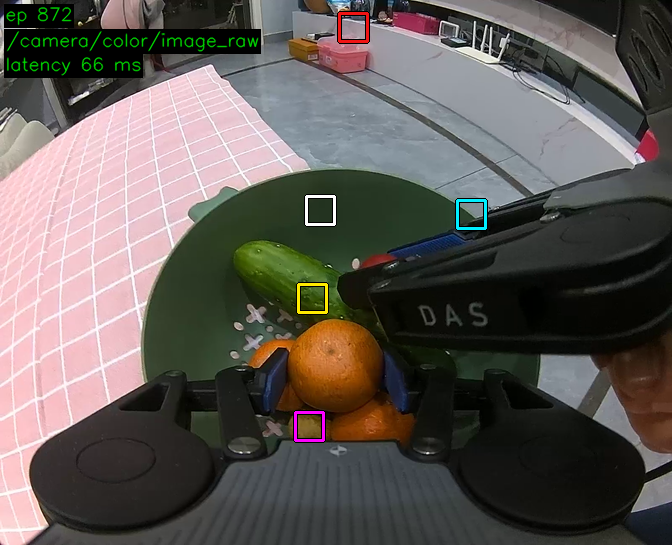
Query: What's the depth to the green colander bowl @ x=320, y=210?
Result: 20.8 centimeters
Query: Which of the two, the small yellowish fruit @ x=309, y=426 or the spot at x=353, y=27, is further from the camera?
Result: the spot at x=353, y=27
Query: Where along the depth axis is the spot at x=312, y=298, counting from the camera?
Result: 17.2 centimeters
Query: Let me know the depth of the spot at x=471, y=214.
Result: 17.0 centimeters
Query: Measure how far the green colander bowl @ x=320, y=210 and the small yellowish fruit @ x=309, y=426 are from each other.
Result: 13.7 centimeters
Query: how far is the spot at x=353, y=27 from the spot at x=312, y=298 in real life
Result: 199.4 centimeters
